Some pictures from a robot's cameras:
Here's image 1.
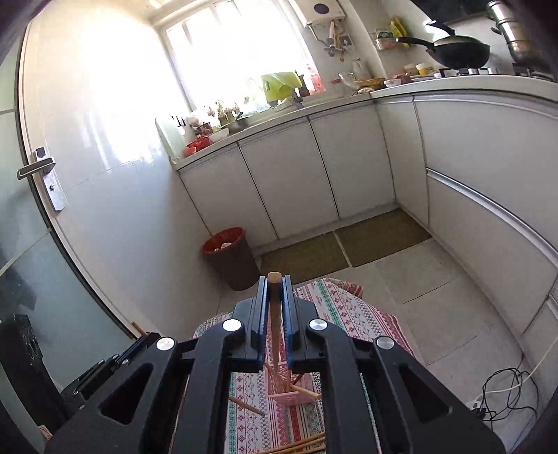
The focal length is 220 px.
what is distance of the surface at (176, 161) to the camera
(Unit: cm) 111.9 cm
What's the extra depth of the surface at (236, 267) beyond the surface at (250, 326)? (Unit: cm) 105.2 cm
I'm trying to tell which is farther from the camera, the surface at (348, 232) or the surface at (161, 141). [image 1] the surface at (348, 232)
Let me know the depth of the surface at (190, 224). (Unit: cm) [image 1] 115.0 cm
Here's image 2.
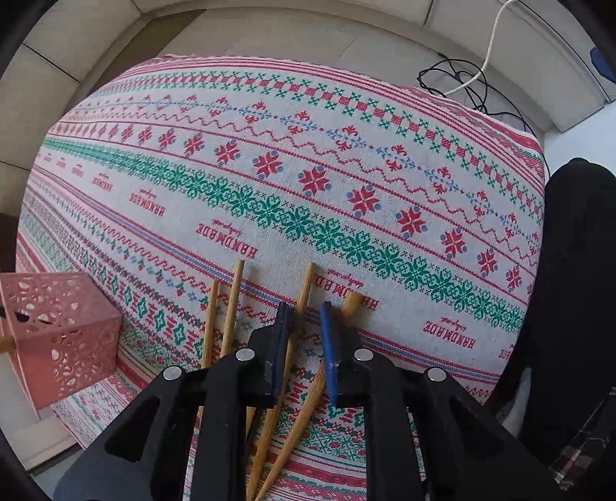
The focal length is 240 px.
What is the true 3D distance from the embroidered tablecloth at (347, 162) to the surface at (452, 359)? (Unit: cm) 13.3 cm
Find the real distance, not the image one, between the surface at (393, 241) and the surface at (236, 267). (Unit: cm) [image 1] 87.2 cm
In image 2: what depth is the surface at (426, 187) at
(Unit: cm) 11.9 cm
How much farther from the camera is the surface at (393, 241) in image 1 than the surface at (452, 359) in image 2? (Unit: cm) 93.6 cm
